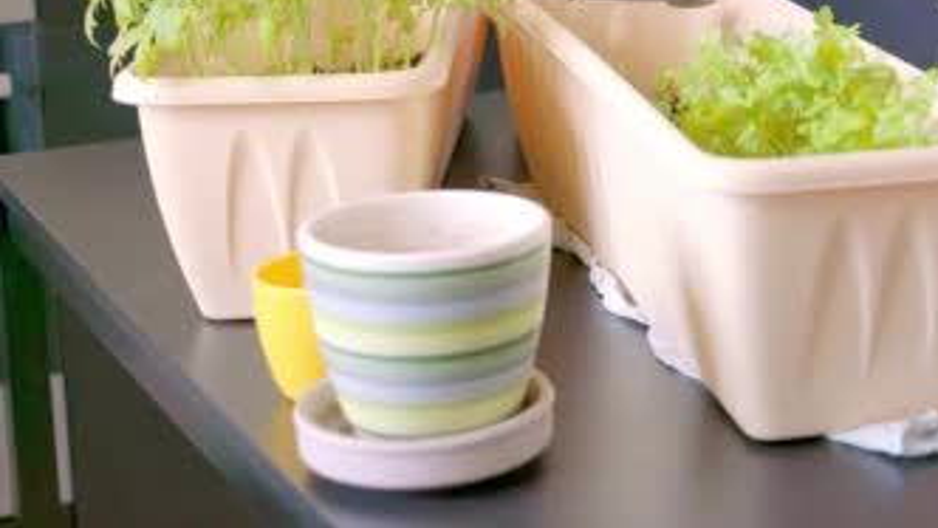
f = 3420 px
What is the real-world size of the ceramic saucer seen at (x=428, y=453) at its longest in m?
0.15
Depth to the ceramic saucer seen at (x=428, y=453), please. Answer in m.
2.02
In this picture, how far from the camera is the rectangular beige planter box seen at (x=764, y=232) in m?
2.04
